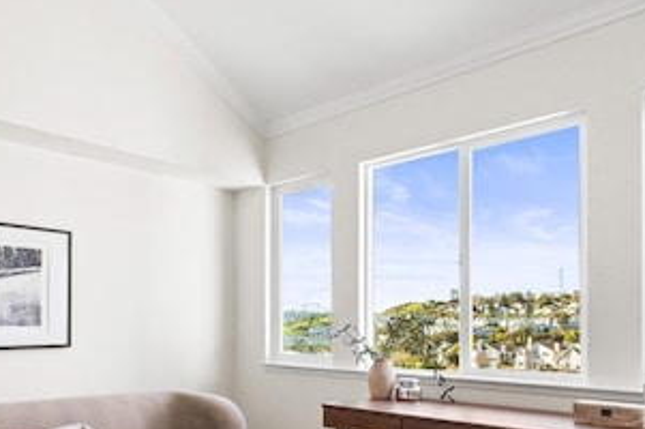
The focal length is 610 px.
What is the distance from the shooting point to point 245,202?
176 inches

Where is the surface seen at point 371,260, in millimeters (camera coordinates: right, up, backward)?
(294, -302, -3769)

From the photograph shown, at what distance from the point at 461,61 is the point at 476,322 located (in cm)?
134

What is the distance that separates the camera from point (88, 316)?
138 inches

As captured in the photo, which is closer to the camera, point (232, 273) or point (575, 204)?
point (575, 204)

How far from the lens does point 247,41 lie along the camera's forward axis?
3.75m

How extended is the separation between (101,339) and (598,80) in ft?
9.68

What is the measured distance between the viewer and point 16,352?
315 centimetres

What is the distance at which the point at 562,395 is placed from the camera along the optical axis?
273 centimetres

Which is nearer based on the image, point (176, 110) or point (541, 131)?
point (541, 131)

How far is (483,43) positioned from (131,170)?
2.17 metres

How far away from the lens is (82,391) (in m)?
3.41

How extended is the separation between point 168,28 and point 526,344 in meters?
2.71

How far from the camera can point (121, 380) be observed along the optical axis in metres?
3.62

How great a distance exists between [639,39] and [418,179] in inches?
49.2

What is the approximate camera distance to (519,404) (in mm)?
2857

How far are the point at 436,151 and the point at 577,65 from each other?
32.5 inches

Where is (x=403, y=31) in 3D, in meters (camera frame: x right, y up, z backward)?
(0.40, 0.90, -3.31)

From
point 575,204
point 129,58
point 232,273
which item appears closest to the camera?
point 575,204

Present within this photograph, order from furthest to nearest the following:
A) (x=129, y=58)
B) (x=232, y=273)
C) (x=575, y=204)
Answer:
(x=232, y=273)
(x=129, y=58)
(x=575, y=204)

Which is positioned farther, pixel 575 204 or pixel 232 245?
pixel 232 245

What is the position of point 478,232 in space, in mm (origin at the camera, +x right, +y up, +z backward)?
(813, -117, -3289)

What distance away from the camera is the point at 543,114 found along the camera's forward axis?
302 cm
